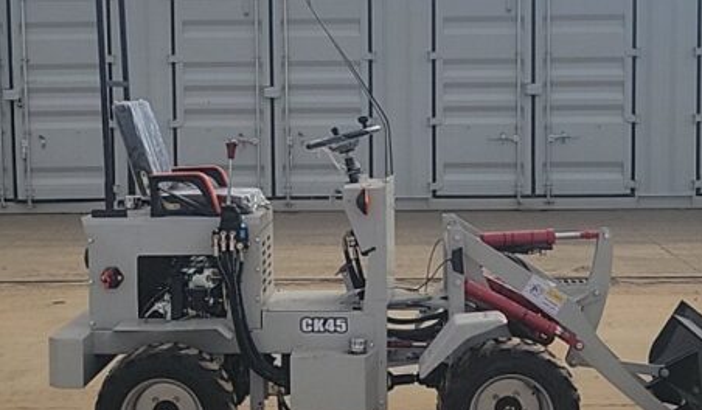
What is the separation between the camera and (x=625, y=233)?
10.2m

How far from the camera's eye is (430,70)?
11548 mm

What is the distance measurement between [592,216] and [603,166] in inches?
23.1

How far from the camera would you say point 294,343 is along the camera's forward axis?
4438 mm

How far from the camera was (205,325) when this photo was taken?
446 centimetres

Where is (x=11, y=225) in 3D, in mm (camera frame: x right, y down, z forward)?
(-3483, 211, 11362)

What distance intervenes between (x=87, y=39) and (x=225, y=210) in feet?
26.2

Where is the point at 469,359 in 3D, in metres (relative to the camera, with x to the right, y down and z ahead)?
(0.46, 0.60, 4.24)

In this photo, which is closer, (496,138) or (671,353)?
(671,353)

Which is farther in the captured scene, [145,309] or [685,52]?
[685,52]

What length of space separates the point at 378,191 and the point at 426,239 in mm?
5747

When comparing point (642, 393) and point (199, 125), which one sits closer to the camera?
point (642, 393)

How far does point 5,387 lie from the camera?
578 cm

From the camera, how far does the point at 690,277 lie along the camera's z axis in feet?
27.2

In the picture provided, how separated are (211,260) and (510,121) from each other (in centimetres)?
743

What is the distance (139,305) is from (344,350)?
855 mm

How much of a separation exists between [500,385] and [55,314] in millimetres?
4171

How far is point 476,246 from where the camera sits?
449 centimetres

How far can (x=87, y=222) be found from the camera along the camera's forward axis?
4.44 meters

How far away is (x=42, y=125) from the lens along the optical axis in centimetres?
1190

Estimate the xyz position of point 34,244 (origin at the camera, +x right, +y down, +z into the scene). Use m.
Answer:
(-2.93, 0.36, 10.26)
